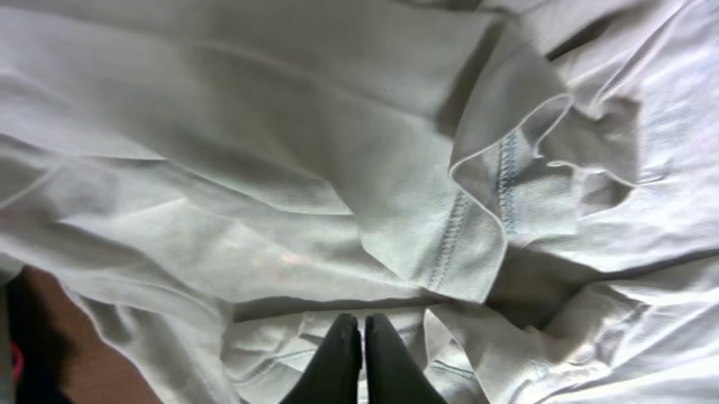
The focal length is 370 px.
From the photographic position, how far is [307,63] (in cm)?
11.8

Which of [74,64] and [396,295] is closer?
[74,64]

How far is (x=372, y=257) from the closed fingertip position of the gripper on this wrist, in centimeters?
5.1

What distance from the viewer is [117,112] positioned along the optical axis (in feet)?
0.396

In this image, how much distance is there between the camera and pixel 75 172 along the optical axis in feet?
0.455

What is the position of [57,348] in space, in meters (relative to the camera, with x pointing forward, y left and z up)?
(0.203, 0.171, -0.083)

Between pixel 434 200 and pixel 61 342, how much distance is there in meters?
0.221

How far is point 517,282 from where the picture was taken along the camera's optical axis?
0.151 m

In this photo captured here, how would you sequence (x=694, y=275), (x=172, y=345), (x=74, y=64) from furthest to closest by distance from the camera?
(x=172, y=345) → (x=694, y=275) → (x=74, y=64)

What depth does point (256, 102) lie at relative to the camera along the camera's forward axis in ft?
0.401

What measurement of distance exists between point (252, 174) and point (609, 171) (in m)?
0.119

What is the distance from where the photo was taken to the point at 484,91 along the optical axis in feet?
0.356

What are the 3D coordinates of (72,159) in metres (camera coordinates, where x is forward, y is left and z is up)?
(0.137, 0.110, 0.016)

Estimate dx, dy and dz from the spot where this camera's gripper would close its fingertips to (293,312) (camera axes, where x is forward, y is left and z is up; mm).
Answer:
(69, 30, -16)

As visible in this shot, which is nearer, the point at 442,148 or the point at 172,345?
the point at 442,148

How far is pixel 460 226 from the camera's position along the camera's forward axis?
129 mm

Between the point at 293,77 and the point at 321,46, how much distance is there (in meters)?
0.014

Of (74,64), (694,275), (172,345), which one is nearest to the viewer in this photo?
(74,64)

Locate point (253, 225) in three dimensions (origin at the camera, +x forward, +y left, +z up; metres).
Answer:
(0.142, 0.042, -0.009)

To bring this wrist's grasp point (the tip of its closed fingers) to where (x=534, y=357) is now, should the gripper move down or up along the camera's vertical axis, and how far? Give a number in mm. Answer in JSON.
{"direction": "down", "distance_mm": 20}

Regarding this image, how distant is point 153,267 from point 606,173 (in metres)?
0.176

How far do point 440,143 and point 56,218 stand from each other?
147 mm

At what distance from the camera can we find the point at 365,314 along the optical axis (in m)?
0.159

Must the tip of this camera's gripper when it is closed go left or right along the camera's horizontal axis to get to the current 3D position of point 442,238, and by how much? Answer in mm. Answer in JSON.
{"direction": "right", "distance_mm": 30}

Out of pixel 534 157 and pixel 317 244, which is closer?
pixel 534 157

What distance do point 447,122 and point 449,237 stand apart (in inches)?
1.58

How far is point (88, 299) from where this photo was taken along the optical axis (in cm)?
15.5
